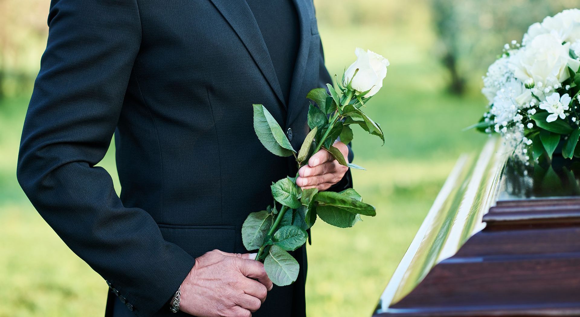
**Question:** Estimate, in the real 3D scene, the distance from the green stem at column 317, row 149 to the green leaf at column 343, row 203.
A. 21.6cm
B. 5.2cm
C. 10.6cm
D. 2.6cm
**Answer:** C

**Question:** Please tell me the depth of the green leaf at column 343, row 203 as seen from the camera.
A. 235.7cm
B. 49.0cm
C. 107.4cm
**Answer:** C

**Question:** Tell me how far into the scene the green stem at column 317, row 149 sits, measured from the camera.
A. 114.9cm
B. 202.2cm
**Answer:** A

